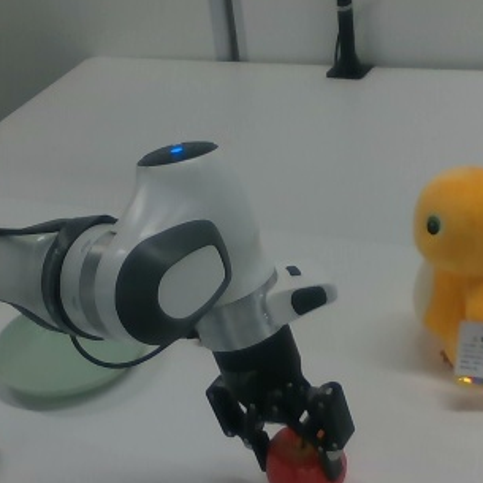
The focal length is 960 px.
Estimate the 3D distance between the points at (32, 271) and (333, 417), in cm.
29.4
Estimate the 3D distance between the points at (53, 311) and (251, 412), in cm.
22.4
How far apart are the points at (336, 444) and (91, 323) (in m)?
0.26
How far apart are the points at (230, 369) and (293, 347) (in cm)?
6.1
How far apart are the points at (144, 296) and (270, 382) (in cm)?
18.2
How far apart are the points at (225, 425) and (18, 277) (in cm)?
27.6
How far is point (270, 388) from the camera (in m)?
0.85
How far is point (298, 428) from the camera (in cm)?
88.2
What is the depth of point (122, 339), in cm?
75.8
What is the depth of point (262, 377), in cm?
84.9
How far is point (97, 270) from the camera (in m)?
0.74
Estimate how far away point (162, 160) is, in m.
0.77
